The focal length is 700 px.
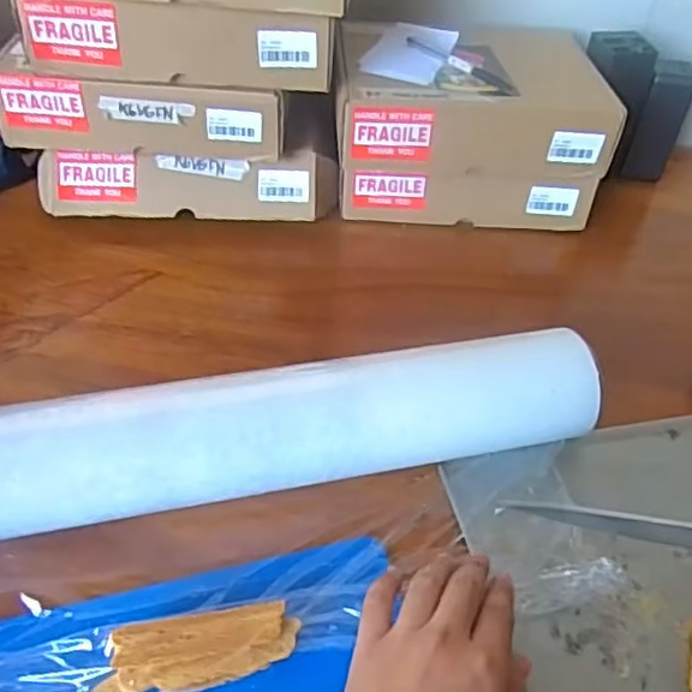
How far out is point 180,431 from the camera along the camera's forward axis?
0.435 m

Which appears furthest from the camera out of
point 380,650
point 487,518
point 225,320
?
point 225,320

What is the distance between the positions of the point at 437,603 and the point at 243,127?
460 millimetres

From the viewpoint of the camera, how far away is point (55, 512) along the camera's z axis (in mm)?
429

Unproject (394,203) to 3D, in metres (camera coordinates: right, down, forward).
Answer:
(0.050, -0.147, 0.720)

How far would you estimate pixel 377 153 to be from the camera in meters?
0.654

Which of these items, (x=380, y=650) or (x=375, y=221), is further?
(x=375, y=221)

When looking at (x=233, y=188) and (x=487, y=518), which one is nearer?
(x=487, y=518)

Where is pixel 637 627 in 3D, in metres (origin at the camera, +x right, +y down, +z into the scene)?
(0.183, 0.177, 0.436)

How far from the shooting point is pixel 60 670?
38.9cm

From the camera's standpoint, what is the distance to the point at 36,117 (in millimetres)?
646

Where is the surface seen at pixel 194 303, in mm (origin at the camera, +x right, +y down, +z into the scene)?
(-138, -39, 636)

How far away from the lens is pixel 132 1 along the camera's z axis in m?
0.568

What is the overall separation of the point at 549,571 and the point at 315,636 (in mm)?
157

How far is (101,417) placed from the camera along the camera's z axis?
429mm

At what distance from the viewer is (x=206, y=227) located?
693 millimetres

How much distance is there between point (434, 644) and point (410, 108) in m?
0.463

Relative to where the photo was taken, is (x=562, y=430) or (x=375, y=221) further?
(x=375, y=221)

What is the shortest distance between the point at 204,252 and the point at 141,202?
0.084m

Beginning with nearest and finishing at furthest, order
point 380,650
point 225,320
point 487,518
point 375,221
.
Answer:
1. point 380,650
2. point 487,518
3. point 225,320
4. point 375,221

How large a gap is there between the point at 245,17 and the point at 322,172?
0.171 m

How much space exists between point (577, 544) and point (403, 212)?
1.268 feet

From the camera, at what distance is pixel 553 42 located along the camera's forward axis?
0.745 metres
